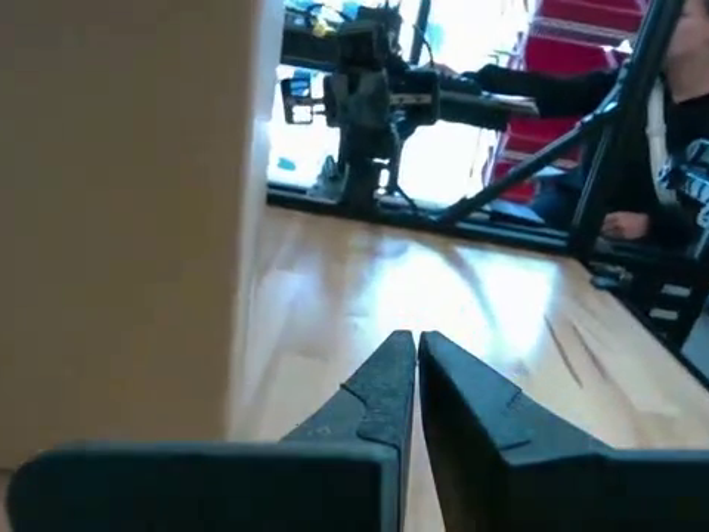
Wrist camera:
Prompt: What's the depth of the point at 374,243 in this frame?
Response: 579 mm

Prompt: What's the depth of the point at 319,110 in this frame?
Response: 579 mm

Prompt: What's the depth of the point at 288,56 in this frame?
Response: 548 mm

Prompt: What's the depth of the point at 219,201 in this frame?
Response: 204 mm

Prompt: What's the depth of the point at 697,389 in this frame?
Response: 387 mm

Prompt: What's the depth of the point at 514,365 in this frame?
Response: 383 mm

